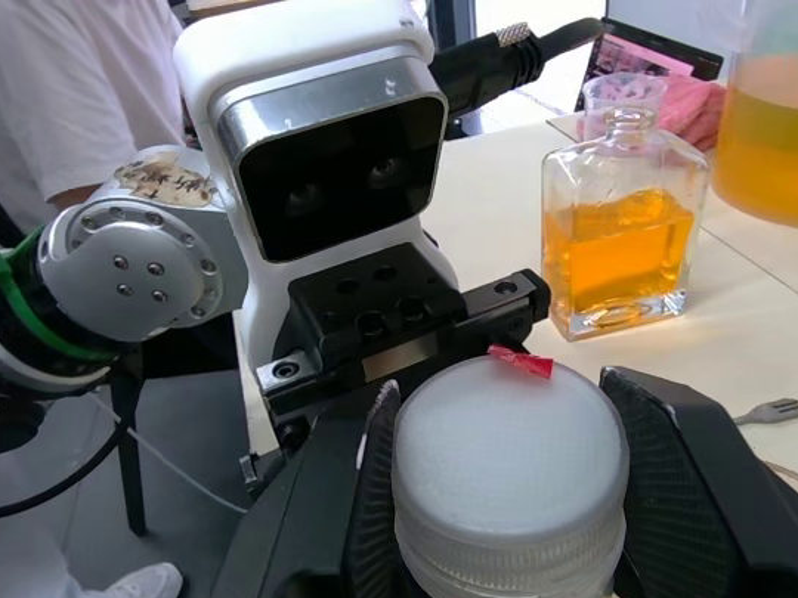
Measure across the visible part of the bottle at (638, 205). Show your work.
Real size ≈ 10.6 cm
Opposite edges: (543, 205), (701, 205)
Size in the image = 701 − 543 = 158 px
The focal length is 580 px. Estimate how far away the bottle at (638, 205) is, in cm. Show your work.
Depth = focal length × real size ÷ size in the image = 580 × 10.6 ÷ 158 = 38.9 cm
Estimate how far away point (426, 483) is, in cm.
8.4
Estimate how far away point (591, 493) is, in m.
0.08
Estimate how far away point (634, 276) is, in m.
0.40
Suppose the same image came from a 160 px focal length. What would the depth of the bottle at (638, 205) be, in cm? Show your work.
Depth = focal length × real size ÷ size in the image = 160 × 10.6 ÷ 158 = 10.7 cm
